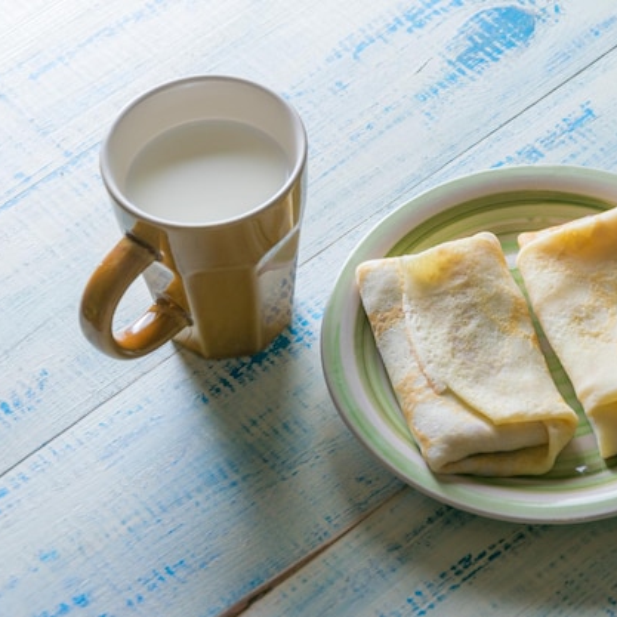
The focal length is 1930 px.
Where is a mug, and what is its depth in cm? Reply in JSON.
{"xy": [201, 218], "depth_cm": 82.3}
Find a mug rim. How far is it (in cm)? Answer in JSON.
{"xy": [246, 215], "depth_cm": 79.8}
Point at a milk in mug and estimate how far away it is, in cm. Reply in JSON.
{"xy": [206, 172], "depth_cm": 84.0}
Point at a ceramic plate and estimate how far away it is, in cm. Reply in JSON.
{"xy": [579, 459], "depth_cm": 85.3}
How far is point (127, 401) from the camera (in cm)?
89.3
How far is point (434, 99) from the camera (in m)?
0.991
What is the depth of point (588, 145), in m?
0.975
